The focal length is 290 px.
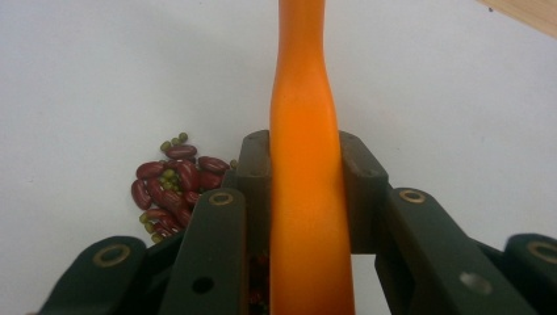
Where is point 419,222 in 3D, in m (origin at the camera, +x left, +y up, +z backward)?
(-0.031, -0.014, -0.063)

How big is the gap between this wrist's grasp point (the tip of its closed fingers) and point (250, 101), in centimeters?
7.0

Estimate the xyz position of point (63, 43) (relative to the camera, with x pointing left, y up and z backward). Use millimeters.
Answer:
(119, 63, -157)

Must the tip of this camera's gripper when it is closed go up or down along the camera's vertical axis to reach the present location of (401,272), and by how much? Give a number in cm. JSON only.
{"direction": "down", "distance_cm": 2.0}

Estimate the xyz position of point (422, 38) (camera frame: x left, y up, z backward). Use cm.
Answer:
(-10.4, 8.5, -20.4)

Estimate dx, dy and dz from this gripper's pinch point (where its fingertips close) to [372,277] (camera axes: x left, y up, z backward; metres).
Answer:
(-0.039, -0.055, -0.033)

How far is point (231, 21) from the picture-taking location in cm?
18.0

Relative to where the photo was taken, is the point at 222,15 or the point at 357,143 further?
the point at 222,15

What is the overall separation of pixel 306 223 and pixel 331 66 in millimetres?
133

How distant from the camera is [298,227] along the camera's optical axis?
0.08 m

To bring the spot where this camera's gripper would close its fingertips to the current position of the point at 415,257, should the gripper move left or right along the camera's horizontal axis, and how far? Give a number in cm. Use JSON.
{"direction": "right", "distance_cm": 1.8}

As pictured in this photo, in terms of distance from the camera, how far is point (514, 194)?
17.6 cm

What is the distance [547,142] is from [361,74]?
13.6 centimetres

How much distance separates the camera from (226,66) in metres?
0.17

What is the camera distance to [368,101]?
17.9 cm

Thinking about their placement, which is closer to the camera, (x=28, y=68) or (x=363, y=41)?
(x=28, y=68)

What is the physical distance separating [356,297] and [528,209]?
0.412 ft

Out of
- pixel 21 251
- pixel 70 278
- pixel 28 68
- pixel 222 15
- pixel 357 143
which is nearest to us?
pixel 70 278

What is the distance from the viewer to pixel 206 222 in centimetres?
6.4

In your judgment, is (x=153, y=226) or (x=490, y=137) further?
(x=490, y=137)

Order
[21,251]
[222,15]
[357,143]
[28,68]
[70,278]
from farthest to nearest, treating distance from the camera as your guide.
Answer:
[222,15] > [28,68] > [21,251] > [357,143] > [70,278]

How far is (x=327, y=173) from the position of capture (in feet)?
0.27

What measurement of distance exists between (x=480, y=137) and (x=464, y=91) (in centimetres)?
3.4

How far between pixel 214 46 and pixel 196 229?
0.14 metres

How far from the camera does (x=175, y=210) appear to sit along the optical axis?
5.33 inches

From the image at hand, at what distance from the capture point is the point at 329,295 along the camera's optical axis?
7.1 centimetres

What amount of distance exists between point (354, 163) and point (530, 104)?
20.2cm
